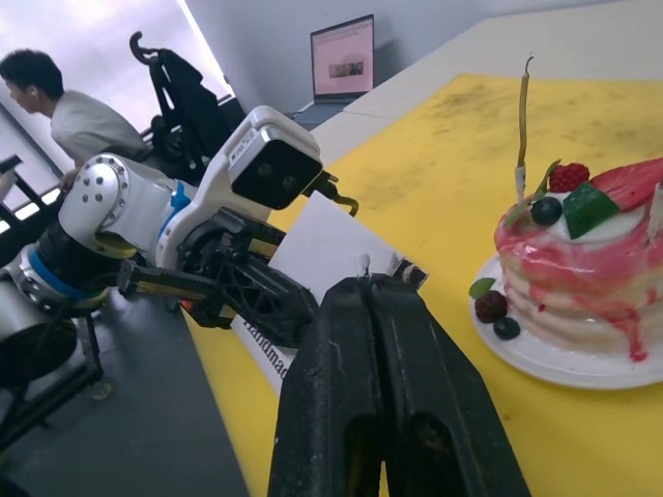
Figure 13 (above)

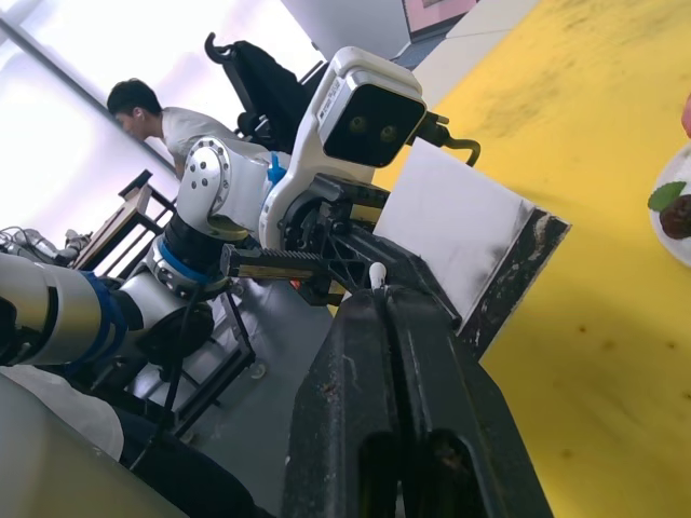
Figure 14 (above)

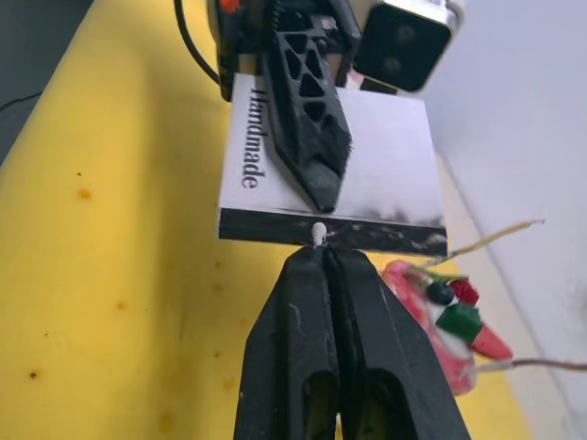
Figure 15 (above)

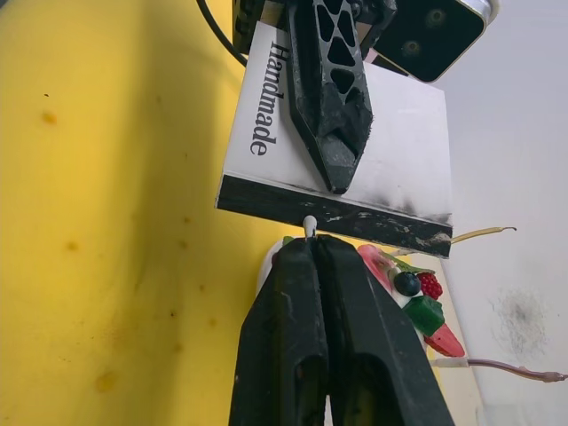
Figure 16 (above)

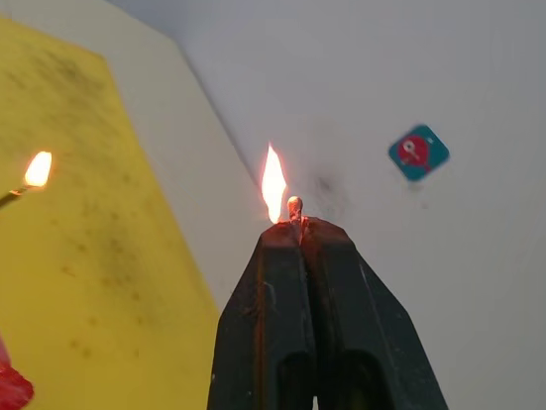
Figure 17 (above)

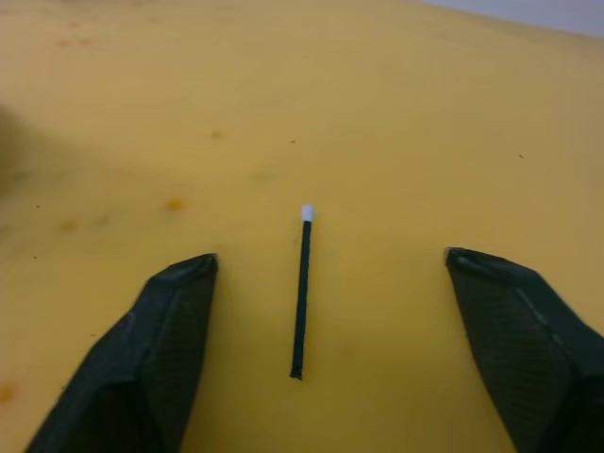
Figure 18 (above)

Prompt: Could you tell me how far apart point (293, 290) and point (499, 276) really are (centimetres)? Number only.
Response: 5.1

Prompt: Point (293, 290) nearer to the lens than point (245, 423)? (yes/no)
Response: No

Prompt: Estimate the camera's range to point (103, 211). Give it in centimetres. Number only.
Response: 11.7

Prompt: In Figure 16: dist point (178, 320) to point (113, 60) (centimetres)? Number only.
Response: 14.5

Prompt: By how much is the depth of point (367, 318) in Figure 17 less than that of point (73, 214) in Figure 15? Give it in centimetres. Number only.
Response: 10.5

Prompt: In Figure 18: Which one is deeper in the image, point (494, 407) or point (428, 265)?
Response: point (428, 265)

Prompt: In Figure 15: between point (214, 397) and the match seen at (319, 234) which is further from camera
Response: point (214, 397)

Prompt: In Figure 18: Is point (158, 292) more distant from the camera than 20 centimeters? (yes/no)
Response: No

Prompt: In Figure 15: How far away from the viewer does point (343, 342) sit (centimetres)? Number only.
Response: 6.8

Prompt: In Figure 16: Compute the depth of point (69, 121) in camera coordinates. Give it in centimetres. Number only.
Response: 15.5

